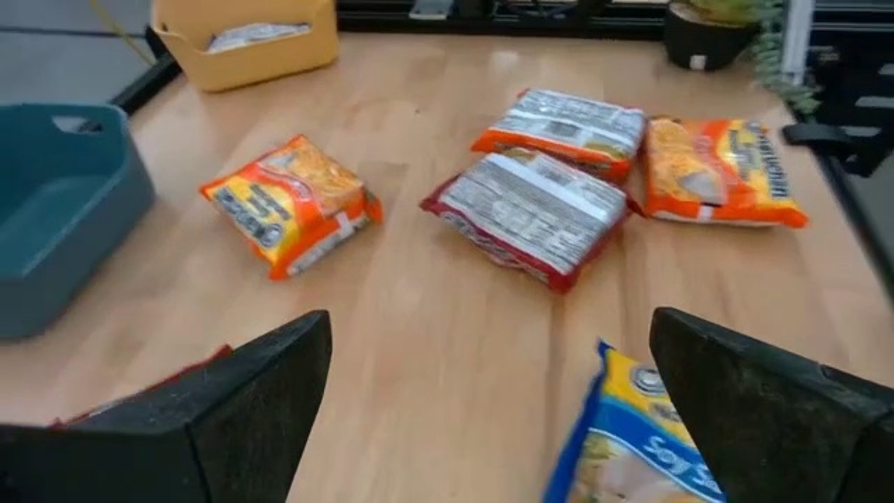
The real width of the orange packet @ (715, 173) is roughly 4 inches.
In camera coordinates, the orange packet @ (715, 173) has a depth of 14 inches.
